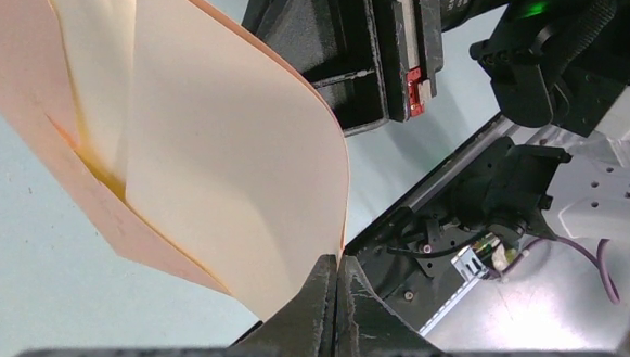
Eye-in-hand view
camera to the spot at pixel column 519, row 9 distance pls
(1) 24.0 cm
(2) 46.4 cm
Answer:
(1)
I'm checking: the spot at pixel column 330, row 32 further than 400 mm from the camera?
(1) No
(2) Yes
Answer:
(1)
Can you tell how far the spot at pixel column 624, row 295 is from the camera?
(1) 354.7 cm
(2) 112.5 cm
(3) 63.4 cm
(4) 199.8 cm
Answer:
(3)
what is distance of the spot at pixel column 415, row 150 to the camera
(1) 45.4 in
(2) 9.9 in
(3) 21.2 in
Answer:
(3)
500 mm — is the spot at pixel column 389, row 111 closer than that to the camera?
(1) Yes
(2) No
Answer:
(1)
